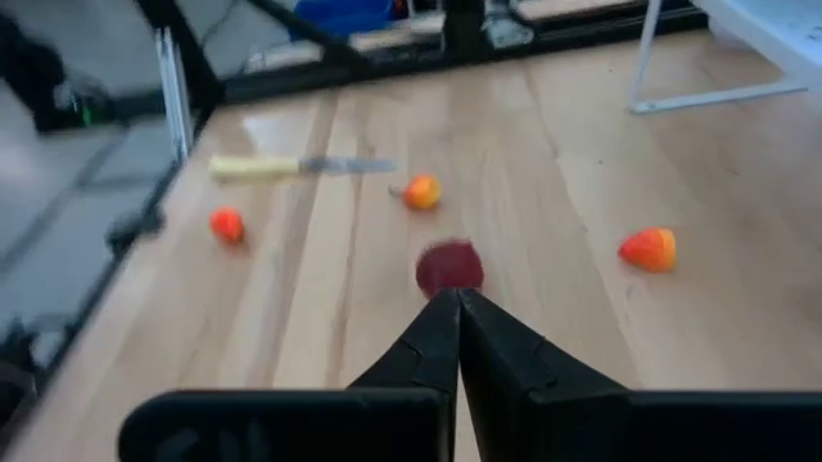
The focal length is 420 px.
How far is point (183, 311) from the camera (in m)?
0.341
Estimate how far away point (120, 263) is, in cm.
39.6
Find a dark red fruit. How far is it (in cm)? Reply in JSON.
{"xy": [450, 265], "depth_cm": 27.8}
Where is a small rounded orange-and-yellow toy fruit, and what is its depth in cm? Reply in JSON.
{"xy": [420, 194], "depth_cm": 36.0}
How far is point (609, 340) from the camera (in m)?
0.261
